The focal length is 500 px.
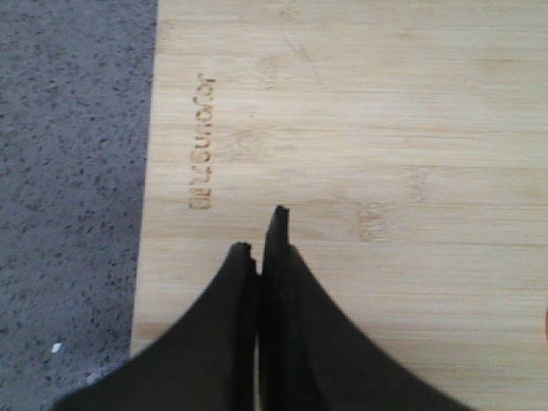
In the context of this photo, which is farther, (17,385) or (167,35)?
(167,35)

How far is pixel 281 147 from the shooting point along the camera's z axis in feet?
0.792

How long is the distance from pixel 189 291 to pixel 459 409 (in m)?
0.171

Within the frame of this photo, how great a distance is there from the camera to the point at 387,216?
0.234 meters

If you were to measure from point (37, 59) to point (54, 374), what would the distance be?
0.526 feet

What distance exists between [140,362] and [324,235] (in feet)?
0.544

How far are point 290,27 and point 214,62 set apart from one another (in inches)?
1.74

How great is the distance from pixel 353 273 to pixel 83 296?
125mm

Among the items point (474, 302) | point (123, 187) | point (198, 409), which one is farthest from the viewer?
point (123, 187)

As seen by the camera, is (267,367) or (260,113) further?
(260,113)

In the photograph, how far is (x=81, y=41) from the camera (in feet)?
0.887

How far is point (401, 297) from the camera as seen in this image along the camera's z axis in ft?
0.741

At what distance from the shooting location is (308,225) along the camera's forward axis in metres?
0.233

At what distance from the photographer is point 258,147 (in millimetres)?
241

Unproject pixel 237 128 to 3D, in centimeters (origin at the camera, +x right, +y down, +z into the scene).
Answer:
(-1.8, -3.8, 24.3)

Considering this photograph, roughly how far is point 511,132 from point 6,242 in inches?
9.81

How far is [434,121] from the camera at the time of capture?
246 mm

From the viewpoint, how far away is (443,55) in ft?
0.836

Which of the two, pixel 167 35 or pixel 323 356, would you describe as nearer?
pixel 323 356

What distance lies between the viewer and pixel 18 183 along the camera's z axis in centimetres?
25.0

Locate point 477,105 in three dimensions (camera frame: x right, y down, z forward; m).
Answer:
(0.101, -0.050, 0.249)

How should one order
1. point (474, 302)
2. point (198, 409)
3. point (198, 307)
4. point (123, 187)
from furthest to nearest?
point (123, 187) → point (474, 302) → point (198, 307) → point (198, 409)

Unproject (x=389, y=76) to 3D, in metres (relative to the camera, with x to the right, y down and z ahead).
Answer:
(0.058, -0.065, 0.251)
